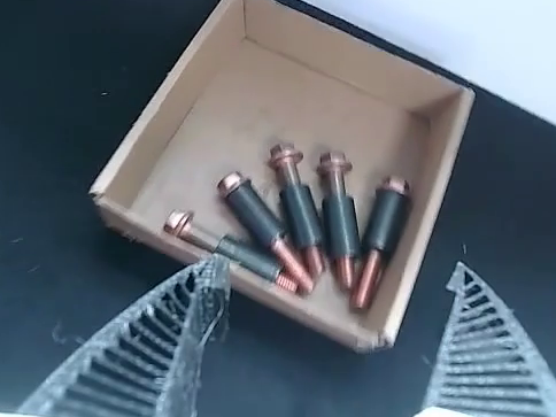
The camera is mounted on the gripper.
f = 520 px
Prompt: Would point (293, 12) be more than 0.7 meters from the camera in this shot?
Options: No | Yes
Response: No

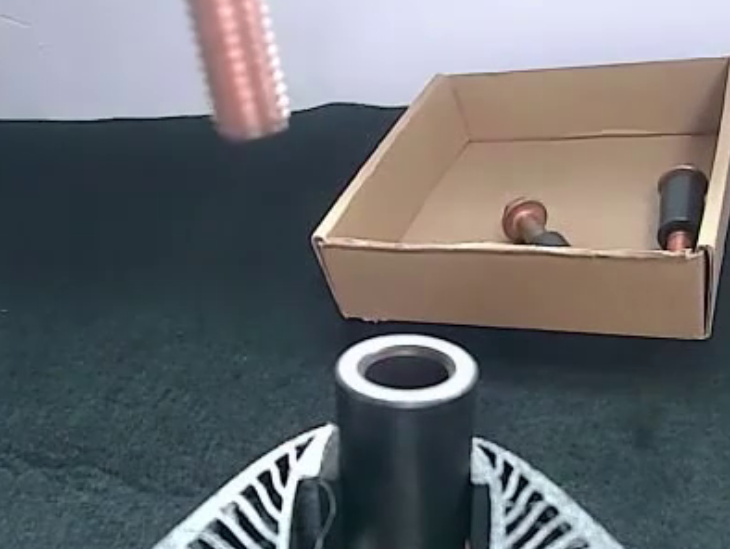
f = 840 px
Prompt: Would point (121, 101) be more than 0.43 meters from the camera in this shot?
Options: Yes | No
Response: Yes

